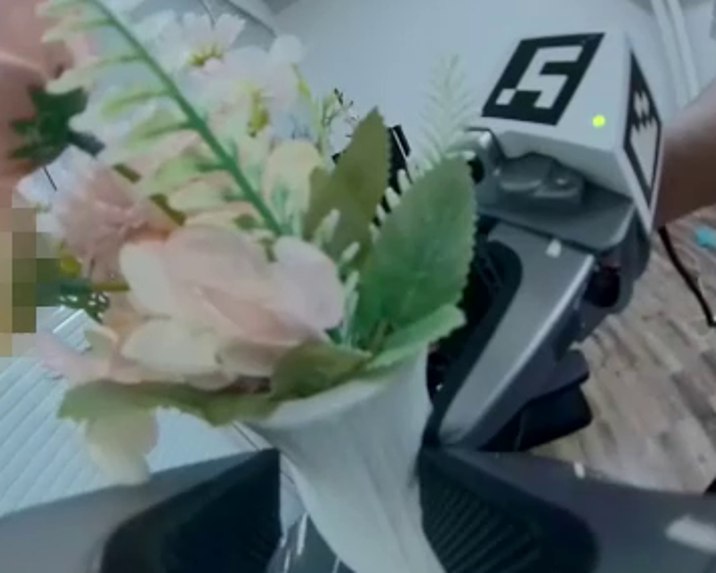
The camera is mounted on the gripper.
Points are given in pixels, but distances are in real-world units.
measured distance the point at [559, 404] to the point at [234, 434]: 0.785 m
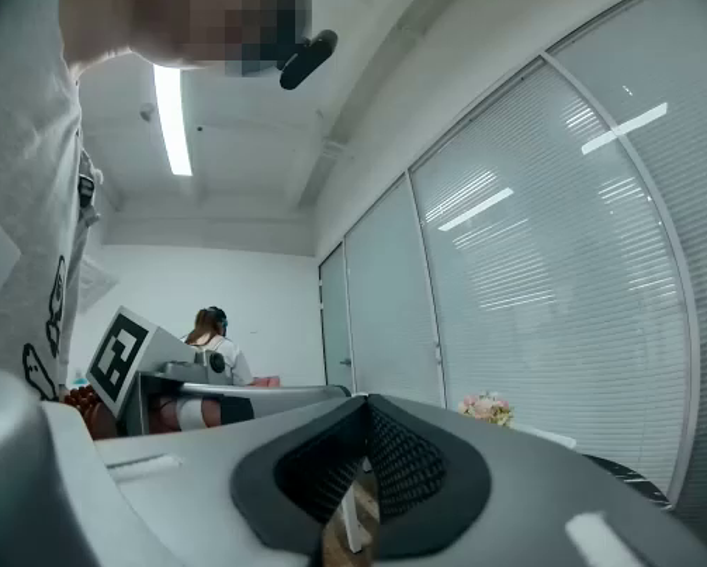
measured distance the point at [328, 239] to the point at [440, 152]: 1.782 m
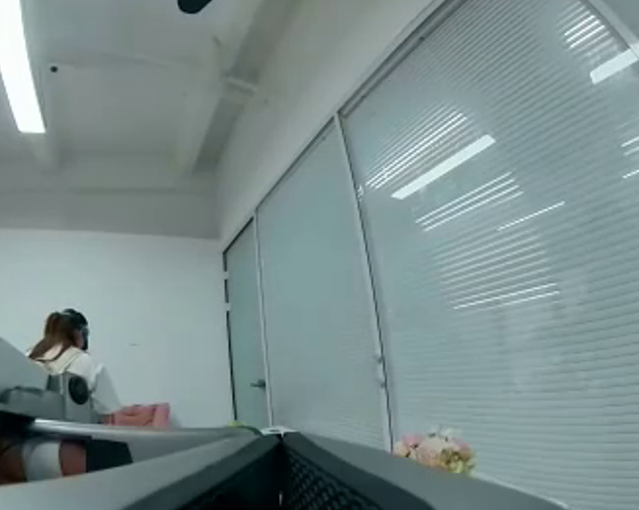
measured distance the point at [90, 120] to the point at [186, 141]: 0.957 m
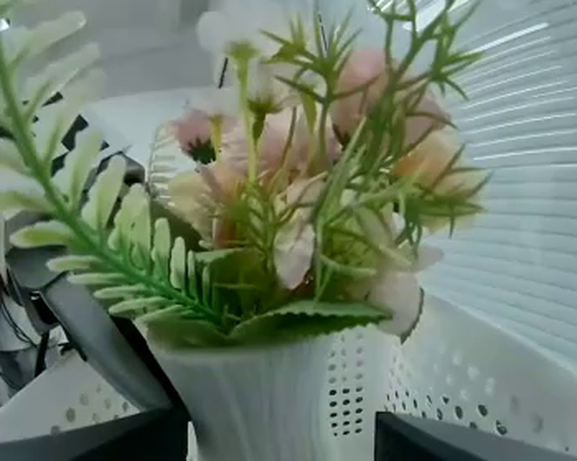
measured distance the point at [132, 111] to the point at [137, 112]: 0.059 m
